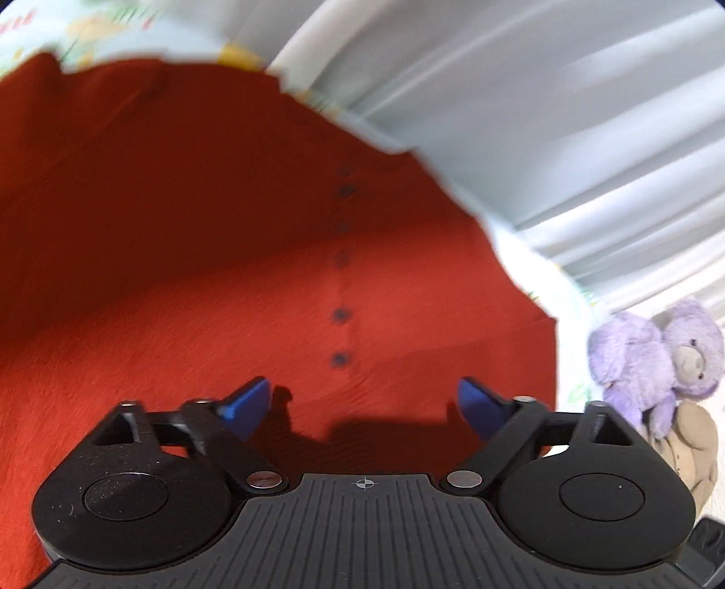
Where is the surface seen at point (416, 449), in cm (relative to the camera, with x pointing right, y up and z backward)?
(3.8, -10.9, -22.6)

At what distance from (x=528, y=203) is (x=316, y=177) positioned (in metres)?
0.395

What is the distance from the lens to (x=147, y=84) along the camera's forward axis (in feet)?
0.583

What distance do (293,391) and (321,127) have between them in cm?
23.9

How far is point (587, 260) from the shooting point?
57.8 centimetres

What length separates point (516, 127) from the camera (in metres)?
0.371

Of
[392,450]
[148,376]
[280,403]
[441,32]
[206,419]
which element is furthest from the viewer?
[441,32]

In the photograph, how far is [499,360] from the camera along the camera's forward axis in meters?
0.327

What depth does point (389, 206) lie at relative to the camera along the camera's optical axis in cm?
29.6

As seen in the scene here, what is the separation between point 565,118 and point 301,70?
0.333 meters

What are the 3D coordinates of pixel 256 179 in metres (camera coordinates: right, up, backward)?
(-0.075, 0.084, -0.216)

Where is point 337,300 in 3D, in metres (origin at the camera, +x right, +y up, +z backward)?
(-0.017, -0.001, -0.225)

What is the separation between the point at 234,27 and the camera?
0.248 m

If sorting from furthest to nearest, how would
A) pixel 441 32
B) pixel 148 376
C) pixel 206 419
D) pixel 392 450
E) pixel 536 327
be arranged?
pixel 536 327 > pixel 441 32 > pixel 392 450 > pixel 148 376 > pixel 206 419

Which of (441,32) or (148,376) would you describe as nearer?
(148,376)

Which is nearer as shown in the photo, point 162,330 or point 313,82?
point 162,330

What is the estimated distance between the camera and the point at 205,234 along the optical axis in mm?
181

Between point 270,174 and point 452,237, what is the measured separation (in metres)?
0.206

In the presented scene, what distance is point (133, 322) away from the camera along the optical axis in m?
0.143

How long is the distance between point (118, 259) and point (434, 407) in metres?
0.241

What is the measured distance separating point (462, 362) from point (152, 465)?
0.884 feet

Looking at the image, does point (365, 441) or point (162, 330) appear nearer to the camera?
point (162, 330)

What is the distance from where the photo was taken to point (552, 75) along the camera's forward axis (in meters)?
0.286
